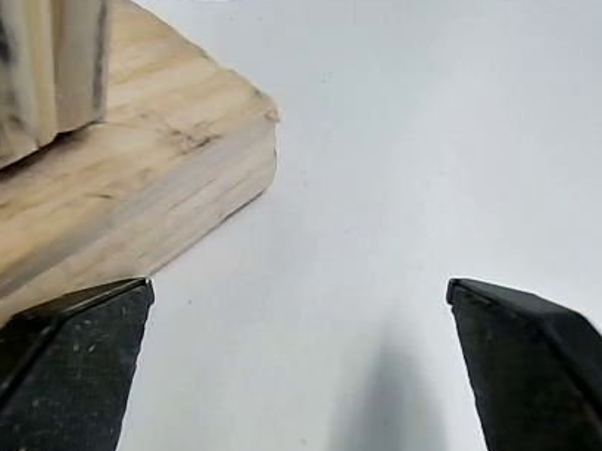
Tell me by how much the surface at column 178, row 143 is farther from the camera than the surface at column 86, row 2. [centimetres] Leave out the unit.
=> 2.5
Give me the depth of the surface at column 507, row 375. [centimetres] Leave out the unit.
=> 7.4
How much extra distance from the camera does the surface at column 287, row 326 have compared with the surface at column 72, row 338? [centimetres] Leave out the unit.
=> 3.4
Depth of the surface at column 47, row 146 from the viewer? [centimetres] Leave out the unit.
=> 8.9
Estimate the distance between the camera and the surface at column 408, row 243. [centimetres] Leave out the unit.
=> 12.5
how far between the surface at column 47, row 146 and the surface at column 408, row 243
[centimetres] Leave out the unit.
=> 8.9
